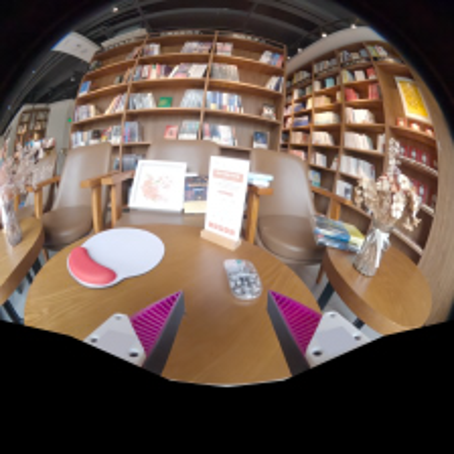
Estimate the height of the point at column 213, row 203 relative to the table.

0.099m

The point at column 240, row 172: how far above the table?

0.188m

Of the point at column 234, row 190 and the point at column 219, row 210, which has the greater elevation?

The point at column 234, row 190

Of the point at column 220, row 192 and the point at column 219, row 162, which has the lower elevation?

The point at column 220, row 192

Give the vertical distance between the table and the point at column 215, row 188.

0.137m

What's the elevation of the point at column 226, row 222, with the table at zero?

0.058m

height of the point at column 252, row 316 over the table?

0.000m

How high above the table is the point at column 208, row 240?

0.000m

